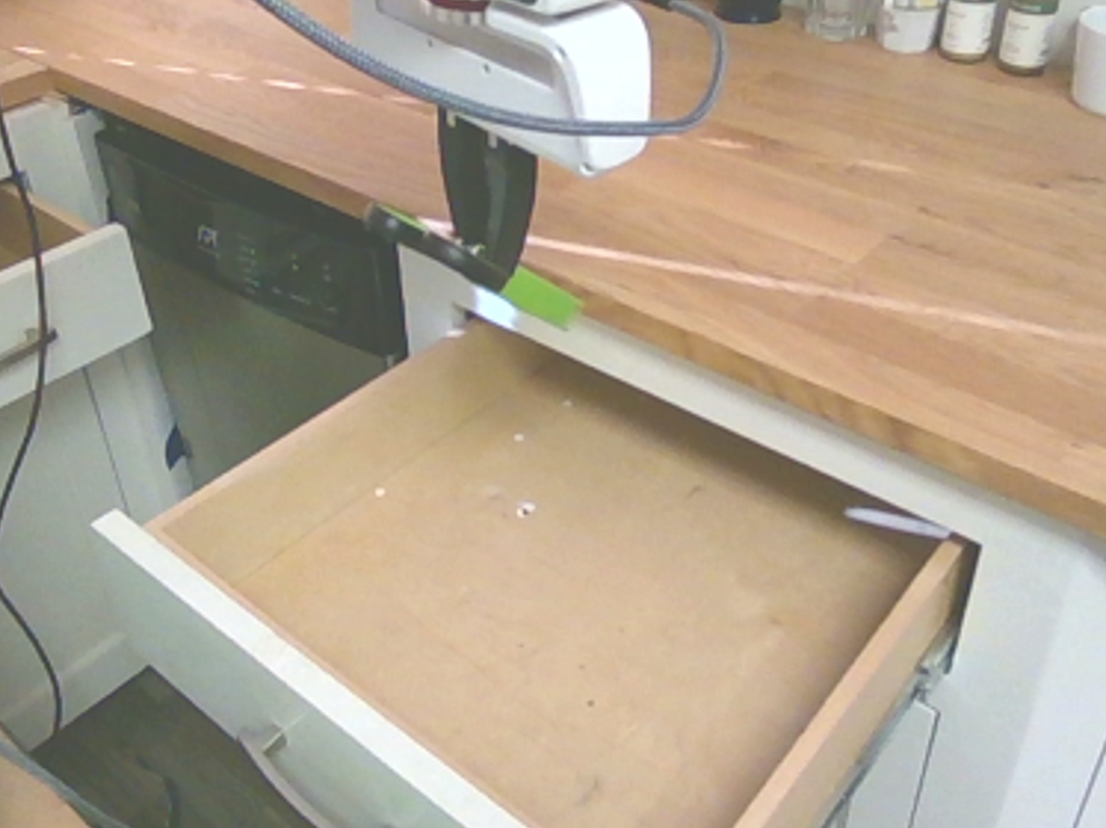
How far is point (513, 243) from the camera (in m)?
0.641
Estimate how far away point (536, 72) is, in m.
0.542
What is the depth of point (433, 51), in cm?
59.7
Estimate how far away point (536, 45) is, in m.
0.539
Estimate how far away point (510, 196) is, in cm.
61.6
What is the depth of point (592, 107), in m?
0.519
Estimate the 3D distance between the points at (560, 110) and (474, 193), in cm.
11.1
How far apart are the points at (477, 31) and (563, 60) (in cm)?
6.6
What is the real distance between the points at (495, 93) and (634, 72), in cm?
7.8
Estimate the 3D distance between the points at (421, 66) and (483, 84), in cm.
5.1
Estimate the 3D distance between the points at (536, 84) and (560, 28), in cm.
4.3
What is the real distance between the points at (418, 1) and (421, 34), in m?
0.016
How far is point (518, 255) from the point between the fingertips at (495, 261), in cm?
1.7
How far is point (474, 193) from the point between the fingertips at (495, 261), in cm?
4.6
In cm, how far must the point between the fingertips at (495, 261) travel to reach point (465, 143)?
7.7
